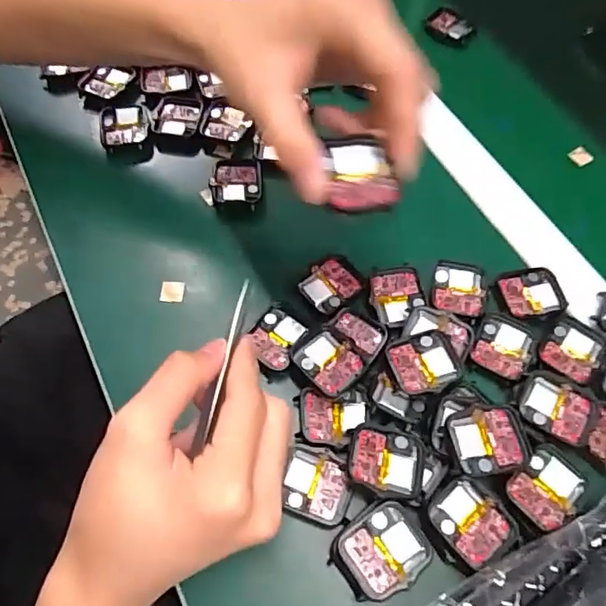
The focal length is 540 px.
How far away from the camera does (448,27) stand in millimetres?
518

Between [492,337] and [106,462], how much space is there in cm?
24.4

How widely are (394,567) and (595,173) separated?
0.358 meters

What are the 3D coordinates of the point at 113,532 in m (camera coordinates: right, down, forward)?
(-0.082, 0.100, 0.236)

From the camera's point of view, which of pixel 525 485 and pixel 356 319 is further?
pixel 356 319

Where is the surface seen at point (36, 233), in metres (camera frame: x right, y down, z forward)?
(-0.631, -0.163, 1.282)

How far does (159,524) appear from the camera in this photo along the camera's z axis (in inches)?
9.21

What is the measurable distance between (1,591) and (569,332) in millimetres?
487

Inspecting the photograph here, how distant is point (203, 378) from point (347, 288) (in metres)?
0.135

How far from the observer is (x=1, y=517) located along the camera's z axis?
46.4 cm

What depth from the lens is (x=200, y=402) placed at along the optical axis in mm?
295

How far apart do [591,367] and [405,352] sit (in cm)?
12.1

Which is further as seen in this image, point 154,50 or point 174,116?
point 174,116

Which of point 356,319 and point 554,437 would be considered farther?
point 356,319

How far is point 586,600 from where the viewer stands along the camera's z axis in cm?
22.8

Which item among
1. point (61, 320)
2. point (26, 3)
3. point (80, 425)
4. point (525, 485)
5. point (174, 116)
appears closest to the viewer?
point (525, 485)

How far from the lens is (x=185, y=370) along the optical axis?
26.7 cm

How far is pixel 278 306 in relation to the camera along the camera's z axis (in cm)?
36.1

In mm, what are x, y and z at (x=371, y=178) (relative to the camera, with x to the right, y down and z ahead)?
(33, -60, 259)

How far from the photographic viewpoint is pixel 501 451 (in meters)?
0.301

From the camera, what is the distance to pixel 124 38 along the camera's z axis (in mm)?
325

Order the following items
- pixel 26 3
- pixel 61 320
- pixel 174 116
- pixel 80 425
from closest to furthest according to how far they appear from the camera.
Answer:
1. pixel 26 3
2. pixel 174 116
3. pixel 80 425
4. pixel 61 320

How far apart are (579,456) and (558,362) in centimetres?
6.3
